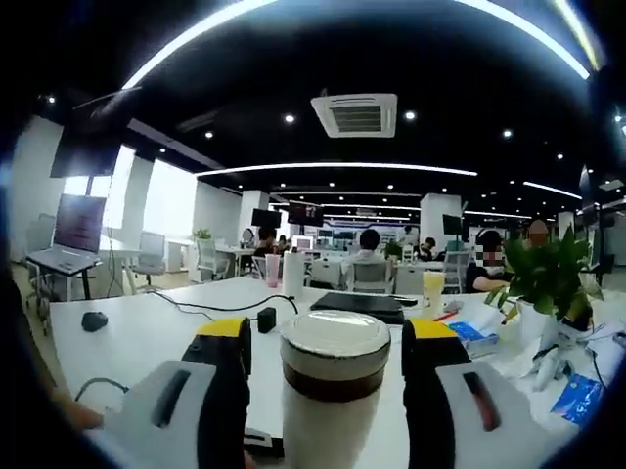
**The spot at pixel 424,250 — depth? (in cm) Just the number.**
349.1

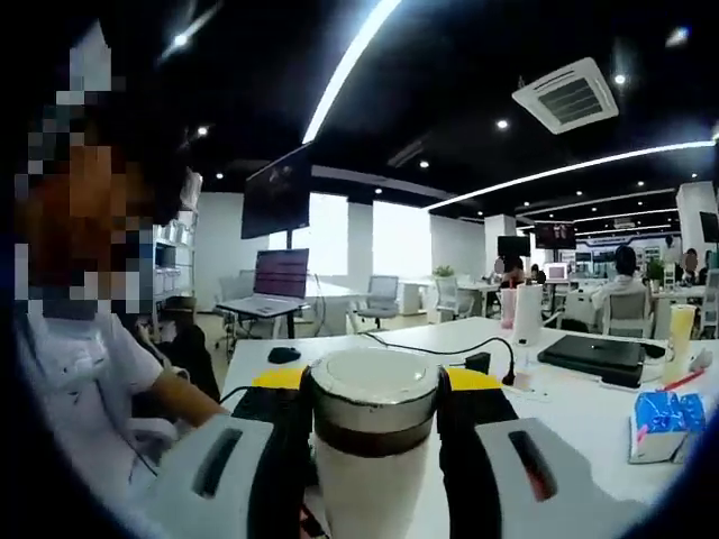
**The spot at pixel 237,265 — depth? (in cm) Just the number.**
410.2

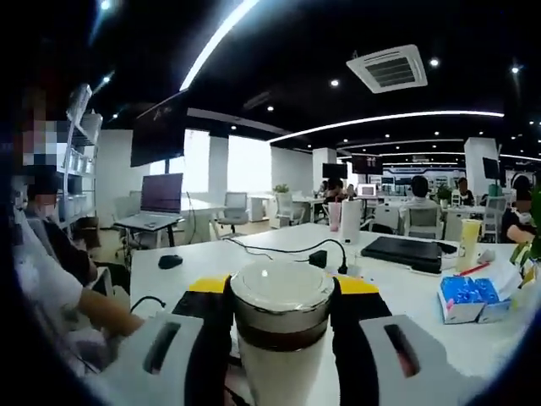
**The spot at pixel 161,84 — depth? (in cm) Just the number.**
217.1

